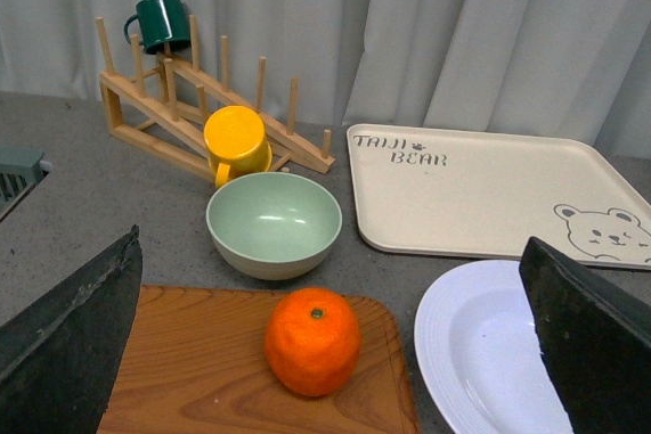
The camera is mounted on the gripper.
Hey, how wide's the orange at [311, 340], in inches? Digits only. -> 2.8
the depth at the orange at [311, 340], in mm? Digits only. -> 321
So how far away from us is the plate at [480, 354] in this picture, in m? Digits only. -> 0.396
